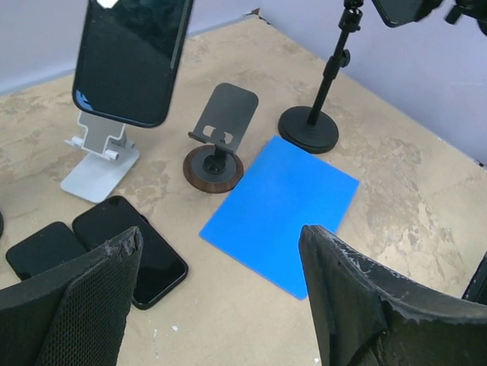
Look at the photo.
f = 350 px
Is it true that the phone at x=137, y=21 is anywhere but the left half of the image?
no
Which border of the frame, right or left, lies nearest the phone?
left
